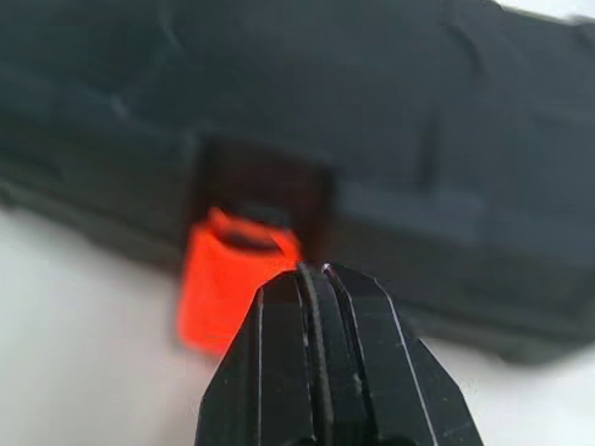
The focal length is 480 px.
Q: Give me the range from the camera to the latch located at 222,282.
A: Depth: 120 mm.
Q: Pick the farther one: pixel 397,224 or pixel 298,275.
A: It would be pixel 397,224.
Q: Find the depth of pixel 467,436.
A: Looks like 56 mm.
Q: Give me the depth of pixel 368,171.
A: Its depth is about 118 mm.
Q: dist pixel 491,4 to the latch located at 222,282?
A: I'd say 156 mm.
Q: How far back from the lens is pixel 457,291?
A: Pixel 457,291 sits about 126 mm away.
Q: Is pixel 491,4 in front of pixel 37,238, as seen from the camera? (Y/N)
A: N
